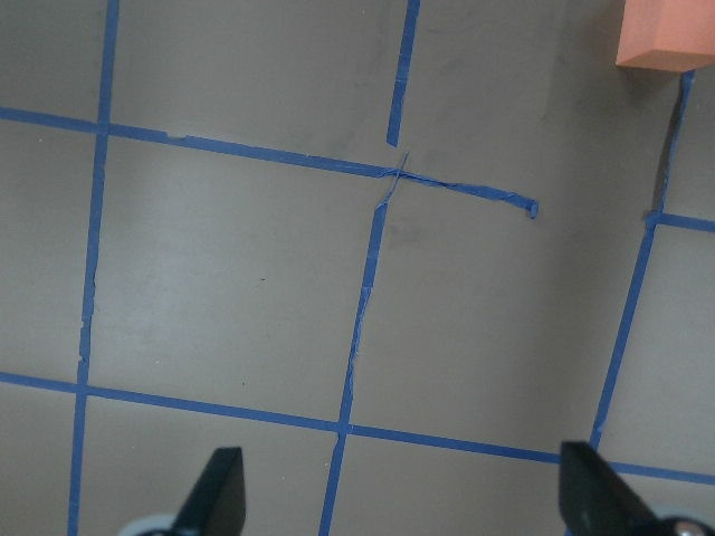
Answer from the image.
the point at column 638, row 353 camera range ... 476 millimetres
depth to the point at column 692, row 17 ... 371 millimetres
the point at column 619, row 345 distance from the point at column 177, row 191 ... 420 millimetres
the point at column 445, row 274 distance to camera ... 462 millimetres
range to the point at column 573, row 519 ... 136 millimetres
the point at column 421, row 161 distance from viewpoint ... 444 millimetres
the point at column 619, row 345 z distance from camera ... 475 millimetres
